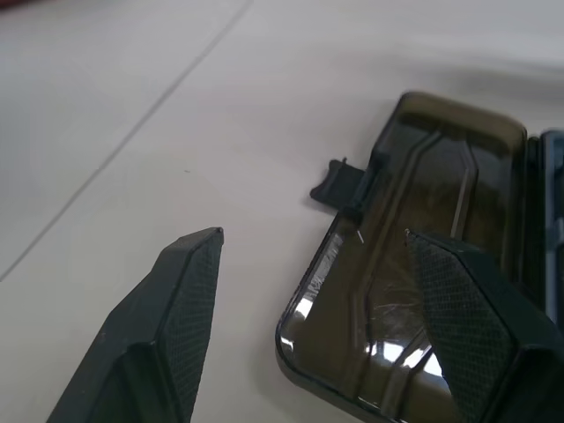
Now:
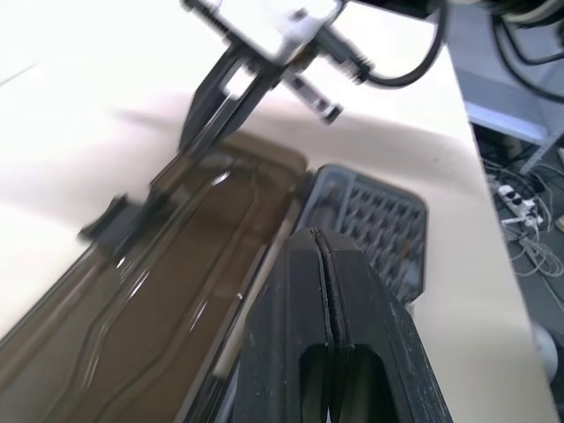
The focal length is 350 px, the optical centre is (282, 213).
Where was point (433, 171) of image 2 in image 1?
out of view
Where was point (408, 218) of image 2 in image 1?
out of view
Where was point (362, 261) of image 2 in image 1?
on the gripper
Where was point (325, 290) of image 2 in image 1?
on the gripper
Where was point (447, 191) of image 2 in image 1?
out of view
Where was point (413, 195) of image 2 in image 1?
out of view
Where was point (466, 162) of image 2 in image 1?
out of view
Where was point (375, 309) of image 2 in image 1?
on the gripper
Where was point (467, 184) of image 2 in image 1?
out of view
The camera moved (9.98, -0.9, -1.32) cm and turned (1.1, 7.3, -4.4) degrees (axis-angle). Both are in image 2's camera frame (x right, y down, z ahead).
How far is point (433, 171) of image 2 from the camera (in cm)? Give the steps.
Match in image 1: out of view, so can't triangulate
Depth ≈ 29.8 cm
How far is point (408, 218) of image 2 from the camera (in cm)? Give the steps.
Match in image 1: out of view, so can't triangulate
Depth ≈ 22.8 cm
